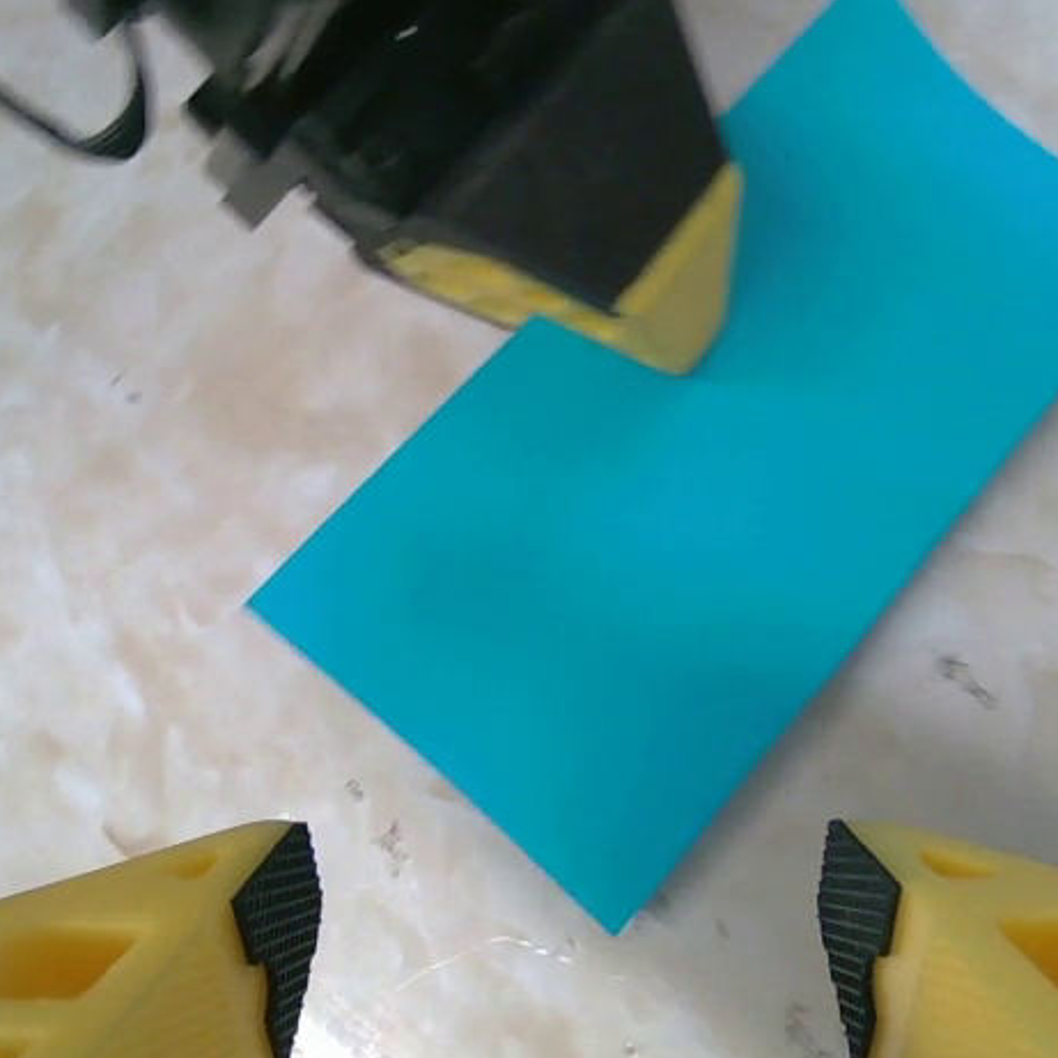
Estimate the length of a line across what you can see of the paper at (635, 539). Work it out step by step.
Real span: about 18.8 cm
Edge pixels: (434, 765), (1008, 124)
Apparent span = sqrt((1008 - 434)^2 + (765 - 124)^2) = 860 px
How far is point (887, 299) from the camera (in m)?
0.19
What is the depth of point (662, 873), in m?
0.17
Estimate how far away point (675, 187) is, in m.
0.15
